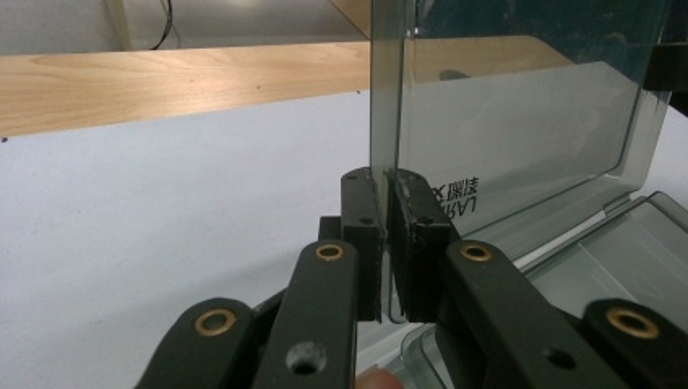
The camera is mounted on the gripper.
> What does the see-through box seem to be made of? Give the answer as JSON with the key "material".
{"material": "clear plastic"}
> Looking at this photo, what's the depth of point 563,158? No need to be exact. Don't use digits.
one hundred seventy-five millimetres
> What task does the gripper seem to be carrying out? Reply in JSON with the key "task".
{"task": "opening or closing the lid of a clear box"}
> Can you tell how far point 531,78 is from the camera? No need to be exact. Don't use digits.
one hundred forty-eight millimetres
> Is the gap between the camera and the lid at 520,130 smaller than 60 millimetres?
no
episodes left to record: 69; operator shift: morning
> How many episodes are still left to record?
There are 69 episodes left to record.
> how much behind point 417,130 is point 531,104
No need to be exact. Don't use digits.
thirty-six millimetres
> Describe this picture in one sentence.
A black two-jaw gripper is holding the edge of a clear, hinged box lid above a white surface with a strip of light wood behind it.
